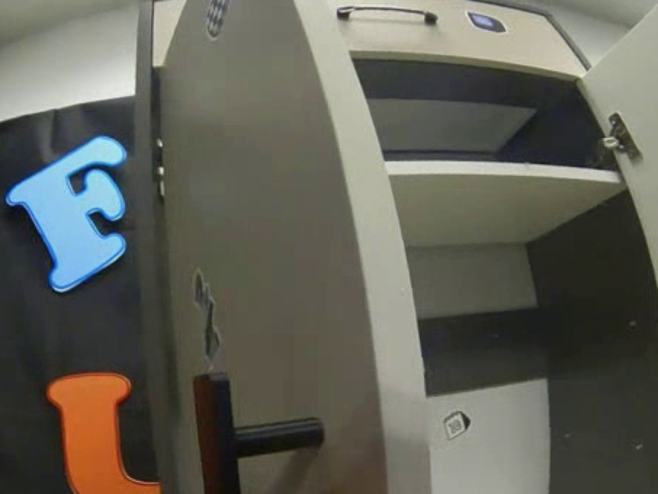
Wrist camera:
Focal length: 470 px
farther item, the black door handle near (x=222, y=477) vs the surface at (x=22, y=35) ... surface at (x=22, y=35)
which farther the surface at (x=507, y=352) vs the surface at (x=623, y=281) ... surface at (x=507, y=352)
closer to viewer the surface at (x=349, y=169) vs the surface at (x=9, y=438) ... surface at (x=349, y=169)
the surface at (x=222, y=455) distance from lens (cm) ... 11
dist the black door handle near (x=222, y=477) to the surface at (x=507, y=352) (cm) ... 58
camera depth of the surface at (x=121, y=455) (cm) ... 58
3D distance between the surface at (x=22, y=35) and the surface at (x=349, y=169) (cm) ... 224
